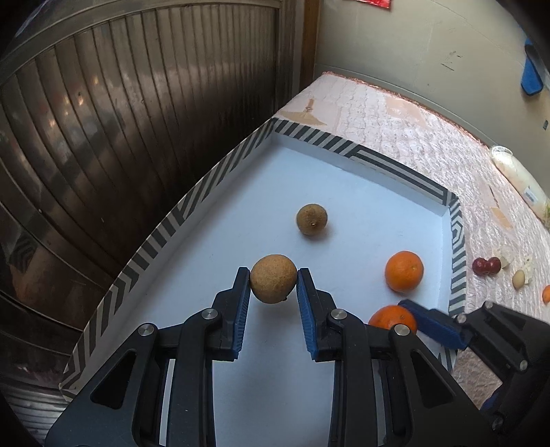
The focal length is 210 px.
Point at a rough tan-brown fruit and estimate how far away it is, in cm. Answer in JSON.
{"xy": [274, 275], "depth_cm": 10.7}
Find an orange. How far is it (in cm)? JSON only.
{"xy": [404, 267], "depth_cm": 12.8}
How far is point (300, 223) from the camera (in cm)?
15.8
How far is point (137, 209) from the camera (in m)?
0.248
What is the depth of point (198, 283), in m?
0.144
